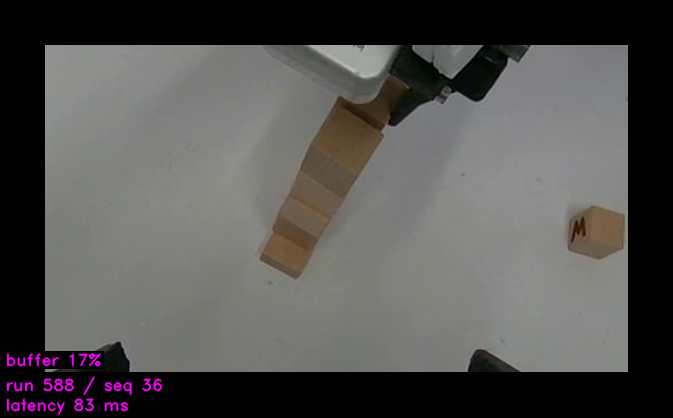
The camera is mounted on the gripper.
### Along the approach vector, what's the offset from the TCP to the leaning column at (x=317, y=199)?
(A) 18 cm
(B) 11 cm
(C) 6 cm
A

